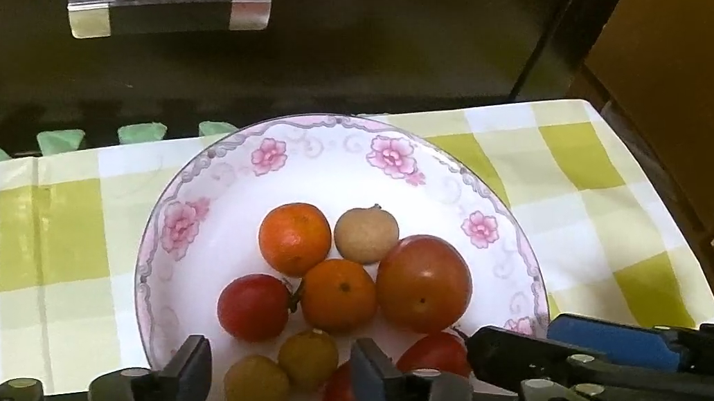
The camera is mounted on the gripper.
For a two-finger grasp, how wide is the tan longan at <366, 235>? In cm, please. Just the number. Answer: 2.9
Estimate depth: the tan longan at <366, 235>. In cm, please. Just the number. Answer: 22.4
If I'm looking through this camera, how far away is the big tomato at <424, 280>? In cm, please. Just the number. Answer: 20.2
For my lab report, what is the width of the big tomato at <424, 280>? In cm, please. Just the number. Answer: 4.1
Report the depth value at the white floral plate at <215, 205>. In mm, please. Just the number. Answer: 234
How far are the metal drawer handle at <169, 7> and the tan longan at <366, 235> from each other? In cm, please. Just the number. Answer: 13.0
